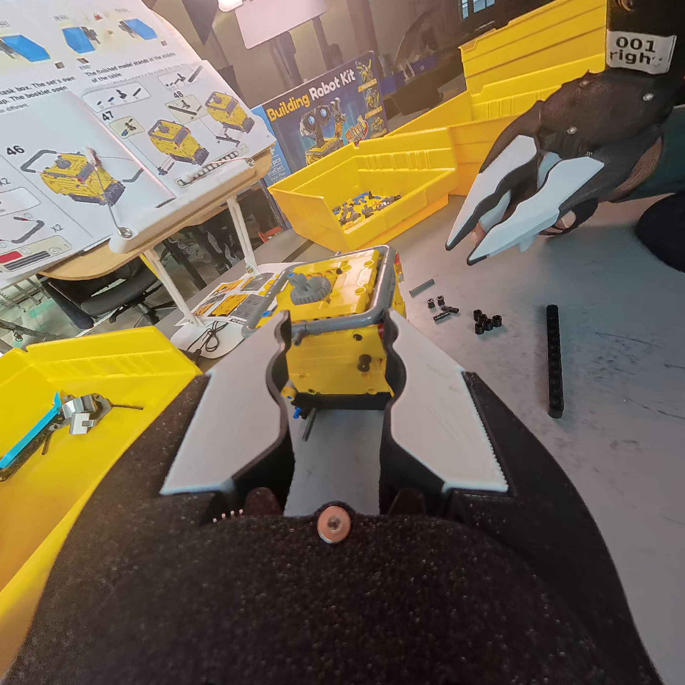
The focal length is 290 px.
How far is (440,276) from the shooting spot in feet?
1.094

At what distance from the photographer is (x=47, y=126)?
27.5 cm

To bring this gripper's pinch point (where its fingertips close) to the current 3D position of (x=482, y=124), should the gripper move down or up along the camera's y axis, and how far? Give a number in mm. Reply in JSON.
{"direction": "up", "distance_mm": 262}

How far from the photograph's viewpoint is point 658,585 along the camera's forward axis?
120 mm

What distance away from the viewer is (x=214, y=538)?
5.0cm

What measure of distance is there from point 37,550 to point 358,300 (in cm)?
24.4

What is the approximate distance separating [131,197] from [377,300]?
1.027 ft

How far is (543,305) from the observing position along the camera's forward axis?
249 millimetres

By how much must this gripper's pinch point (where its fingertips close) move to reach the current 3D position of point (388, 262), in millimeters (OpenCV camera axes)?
(28, -34, 21)

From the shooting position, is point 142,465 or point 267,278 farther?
point 267,278

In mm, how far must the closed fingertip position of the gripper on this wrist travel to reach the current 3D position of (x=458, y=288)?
200

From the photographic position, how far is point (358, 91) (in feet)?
1.969

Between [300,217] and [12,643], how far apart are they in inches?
21.19

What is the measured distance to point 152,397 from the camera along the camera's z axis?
33.3cm

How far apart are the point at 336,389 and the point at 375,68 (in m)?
0.721

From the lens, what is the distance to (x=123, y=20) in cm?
34.1

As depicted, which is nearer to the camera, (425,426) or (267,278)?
(425,426)

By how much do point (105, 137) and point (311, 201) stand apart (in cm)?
22.9

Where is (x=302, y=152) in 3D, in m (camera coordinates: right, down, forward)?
(-0.086, -0.404, 0.610)

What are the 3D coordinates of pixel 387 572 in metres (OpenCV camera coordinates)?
(0.007, 0.037, 0.046)

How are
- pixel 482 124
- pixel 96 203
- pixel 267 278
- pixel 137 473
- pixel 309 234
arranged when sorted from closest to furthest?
pixel 137 473
pixel 96 203
pixel 482 124
pixel 267 278
pixel 309 234

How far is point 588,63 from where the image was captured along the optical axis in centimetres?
40.0

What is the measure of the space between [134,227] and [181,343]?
0.629ft

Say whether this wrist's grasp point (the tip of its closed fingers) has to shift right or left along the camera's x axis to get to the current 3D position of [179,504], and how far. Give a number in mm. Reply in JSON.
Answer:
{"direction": "left", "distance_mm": 33}

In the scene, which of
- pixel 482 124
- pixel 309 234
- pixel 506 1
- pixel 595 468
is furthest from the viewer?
pixel 506 1

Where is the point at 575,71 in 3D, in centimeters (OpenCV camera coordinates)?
(34.2, -39.7, 42.1)

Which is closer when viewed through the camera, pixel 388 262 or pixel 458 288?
pixel 388 262
